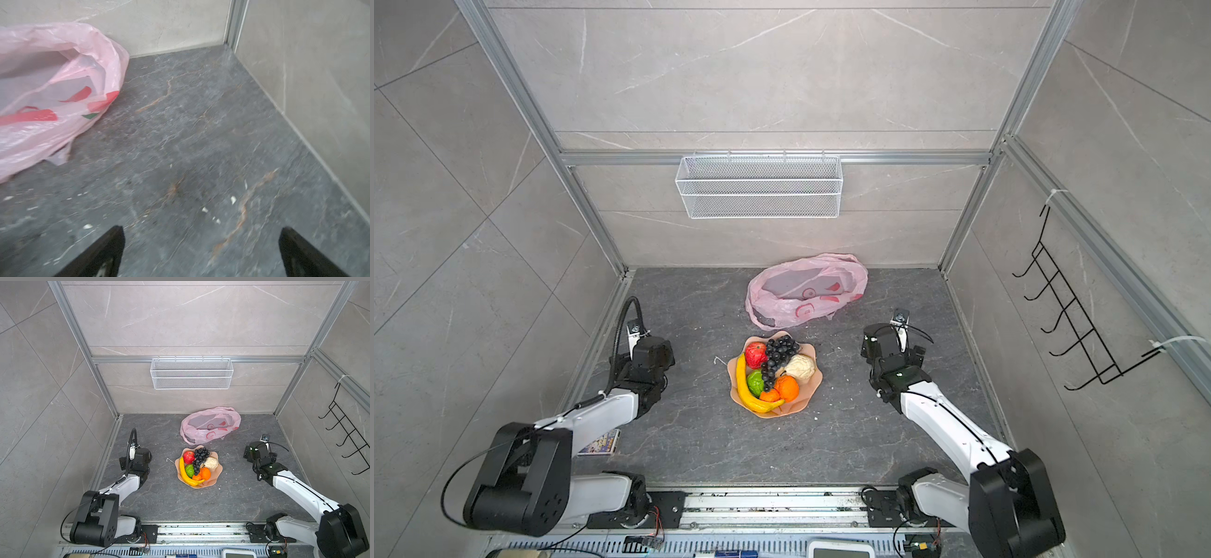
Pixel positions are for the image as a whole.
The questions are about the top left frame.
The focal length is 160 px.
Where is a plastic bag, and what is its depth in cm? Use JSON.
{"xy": [46, 98], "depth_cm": 31.6}
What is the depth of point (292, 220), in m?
0.242
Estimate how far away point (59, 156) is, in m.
0.248
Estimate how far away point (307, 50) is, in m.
0.329
